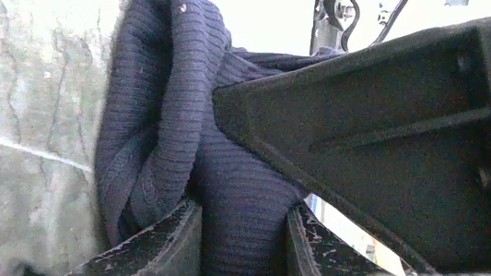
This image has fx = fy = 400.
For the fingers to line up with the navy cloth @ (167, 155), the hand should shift 0.020 metres to the left.
